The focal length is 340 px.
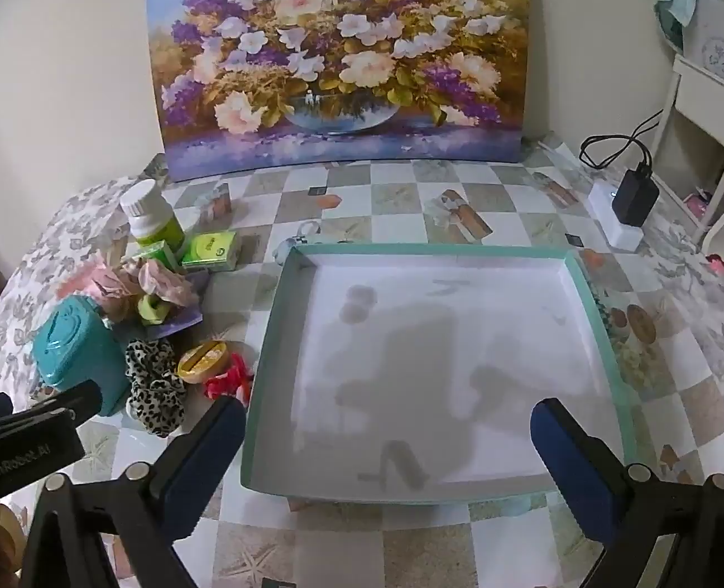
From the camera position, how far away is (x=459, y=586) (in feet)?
0.521

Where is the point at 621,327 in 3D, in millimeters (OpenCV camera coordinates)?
(270, 35, 283)

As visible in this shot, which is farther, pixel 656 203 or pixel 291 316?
pixel 656 203

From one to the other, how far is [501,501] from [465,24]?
56.4 cm

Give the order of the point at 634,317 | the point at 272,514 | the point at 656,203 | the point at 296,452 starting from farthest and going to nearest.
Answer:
1. the point at 656,203
2. the point at 634,317
3. the point at 296,452
4. the point at 272,514

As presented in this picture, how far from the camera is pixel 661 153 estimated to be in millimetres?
489

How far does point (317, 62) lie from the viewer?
16.13 inches

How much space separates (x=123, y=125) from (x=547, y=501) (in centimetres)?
86.2

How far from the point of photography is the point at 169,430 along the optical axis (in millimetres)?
238

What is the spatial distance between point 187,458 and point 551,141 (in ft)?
2.216

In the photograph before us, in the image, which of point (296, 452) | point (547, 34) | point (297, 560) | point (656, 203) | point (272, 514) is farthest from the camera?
point (656, 203)

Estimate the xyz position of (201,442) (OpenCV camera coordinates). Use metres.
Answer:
(-0.045, 0.040, 0.081)

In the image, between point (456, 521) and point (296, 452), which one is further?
point (296, 452)

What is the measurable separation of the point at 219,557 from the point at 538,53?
0.767 m

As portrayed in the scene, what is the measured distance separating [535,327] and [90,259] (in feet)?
1.428

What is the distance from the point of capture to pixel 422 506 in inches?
8.09

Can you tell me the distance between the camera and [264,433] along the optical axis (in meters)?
0.248

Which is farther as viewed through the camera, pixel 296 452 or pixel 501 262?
pixel 501 262

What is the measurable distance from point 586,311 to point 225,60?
1.887 feet

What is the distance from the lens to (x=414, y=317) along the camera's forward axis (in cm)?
30.9

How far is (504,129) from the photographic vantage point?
45.8 centimetres

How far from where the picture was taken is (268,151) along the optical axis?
0.495 m

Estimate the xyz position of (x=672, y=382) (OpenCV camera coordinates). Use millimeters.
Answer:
(316, 91, 235)
